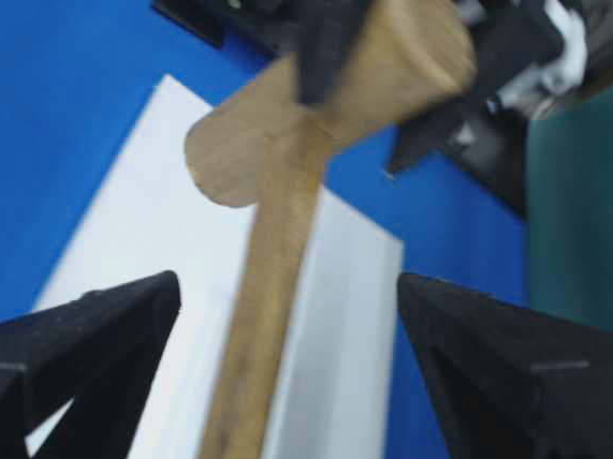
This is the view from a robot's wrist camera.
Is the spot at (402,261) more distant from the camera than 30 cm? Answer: yes
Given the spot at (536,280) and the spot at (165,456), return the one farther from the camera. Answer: the spot at (536,280)
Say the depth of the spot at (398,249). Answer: around 51.8 cm
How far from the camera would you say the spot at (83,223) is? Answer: around 36.5 cm
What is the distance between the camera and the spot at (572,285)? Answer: around 52.6 cm
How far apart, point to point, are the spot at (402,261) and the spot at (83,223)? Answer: around 24.0 cm
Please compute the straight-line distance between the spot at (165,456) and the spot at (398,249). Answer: around 25.1 cm
